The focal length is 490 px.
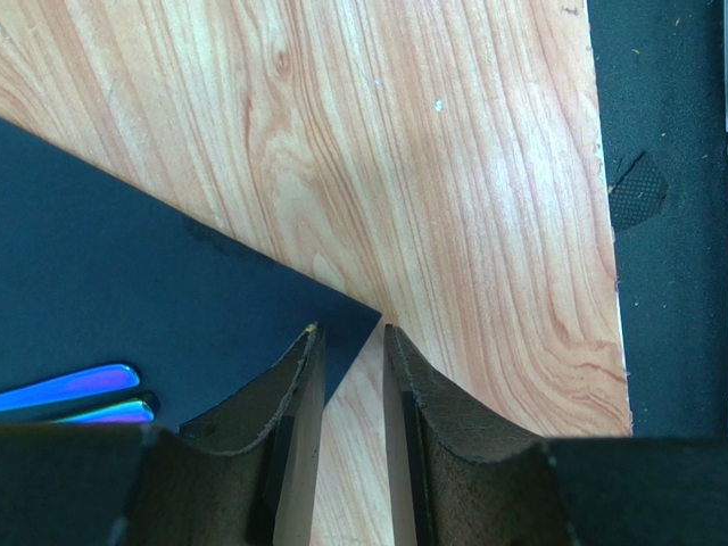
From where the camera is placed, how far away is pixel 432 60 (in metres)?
0.123

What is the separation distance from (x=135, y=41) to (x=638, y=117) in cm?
13.9

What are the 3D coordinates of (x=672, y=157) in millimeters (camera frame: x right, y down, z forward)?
(90, -34, 143)

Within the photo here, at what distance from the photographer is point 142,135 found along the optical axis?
0.135m

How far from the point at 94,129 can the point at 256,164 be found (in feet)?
0.152

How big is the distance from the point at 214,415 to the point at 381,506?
0.397 feet

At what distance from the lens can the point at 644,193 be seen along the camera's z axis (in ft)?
0.483

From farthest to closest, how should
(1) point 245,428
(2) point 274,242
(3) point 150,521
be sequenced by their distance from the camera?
1. (2) point 274,242
2. (1) point 245,428
3. (3) point 150,521

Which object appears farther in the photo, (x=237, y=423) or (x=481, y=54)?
(x=481, y=54)

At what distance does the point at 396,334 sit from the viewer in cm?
13.5

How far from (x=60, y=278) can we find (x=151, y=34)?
81mm

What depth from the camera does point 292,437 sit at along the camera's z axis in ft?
0.270

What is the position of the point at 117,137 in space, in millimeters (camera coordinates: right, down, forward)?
(-69, -38, 136)

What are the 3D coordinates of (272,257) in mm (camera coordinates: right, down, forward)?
(-27, -5, 146)

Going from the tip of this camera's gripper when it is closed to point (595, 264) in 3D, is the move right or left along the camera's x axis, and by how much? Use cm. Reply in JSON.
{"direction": "right", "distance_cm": 6.8}

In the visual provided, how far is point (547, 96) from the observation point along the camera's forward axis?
4.86 inches

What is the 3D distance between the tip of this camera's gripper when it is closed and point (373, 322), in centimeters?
0.8

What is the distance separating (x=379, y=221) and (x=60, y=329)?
113 mm

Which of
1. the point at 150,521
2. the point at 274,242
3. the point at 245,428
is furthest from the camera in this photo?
the point at 274,242

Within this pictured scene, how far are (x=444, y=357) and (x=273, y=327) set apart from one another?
5.5 cm

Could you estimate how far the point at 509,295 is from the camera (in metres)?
0.145

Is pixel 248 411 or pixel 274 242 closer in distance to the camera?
pixel 248 411

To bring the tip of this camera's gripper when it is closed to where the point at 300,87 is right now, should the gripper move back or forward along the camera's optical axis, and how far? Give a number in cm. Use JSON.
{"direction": "back", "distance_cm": 2.2}

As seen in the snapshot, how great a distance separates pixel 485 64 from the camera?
12.2cm

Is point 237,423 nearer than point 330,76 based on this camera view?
Yes

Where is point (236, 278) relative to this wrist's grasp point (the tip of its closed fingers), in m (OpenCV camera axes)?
(-0.036, -0.018, 0.001)

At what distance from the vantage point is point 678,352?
16.6 centimetres
